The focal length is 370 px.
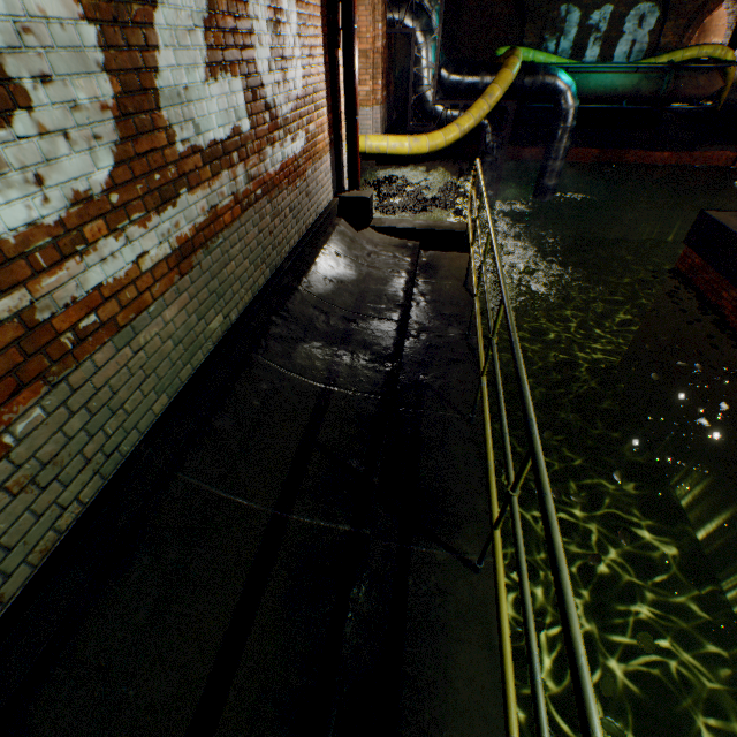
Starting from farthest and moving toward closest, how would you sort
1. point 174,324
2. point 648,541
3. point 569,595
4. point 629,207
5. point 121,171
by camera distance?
1. point 629,207
2. point 648,541
3. point 174,324
4. point 121,171
5. point 569,595

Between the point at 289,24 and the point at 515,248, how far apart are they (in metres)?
15.9

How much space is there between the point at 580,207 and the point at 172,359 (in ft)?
62.5

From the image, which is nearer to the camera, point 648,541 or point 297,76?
point 297,76

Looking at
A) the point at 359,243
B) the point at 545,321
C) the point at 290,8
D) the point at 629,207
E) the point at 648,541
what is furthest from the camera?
the point at 629,207

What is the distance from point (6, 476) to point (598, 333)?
1542cm

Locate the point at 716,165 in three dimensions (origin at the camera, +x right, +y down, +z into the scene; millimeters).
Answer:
(14010, -8174, 14820)

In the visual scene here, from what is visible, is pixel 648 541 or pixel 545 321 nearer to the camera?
pixel 648 541

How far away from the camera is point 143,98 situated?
2045mm

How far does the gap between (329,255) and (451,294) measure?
5.73 ft

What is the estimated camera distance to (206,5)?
8.12 ft

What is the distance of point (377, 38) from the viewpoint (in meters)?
7.89

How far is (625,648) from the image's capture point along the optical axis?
6.09m

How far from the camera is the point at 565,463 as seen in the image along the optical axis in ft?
28.9

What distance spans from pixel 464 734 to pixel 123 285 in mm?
2927

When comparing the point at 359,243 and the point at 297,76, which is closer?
the point at 297,76

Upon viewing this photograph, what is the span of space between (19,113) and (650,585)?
9.58m

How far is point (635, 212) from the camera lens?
53.3 ft

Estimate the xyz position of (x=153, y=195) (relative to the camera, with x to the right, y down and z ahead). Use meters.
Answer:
(-1.28, -1.03, 2.20)

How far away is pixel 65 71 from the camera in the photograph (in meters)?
1.62

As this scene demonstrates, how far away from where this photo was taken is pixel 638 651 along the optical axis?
6020 mm

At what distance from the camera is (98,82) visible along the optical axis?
177cm

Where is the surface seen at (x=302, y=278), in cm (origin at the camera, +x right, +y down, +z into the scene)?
(-79, -108, 440)
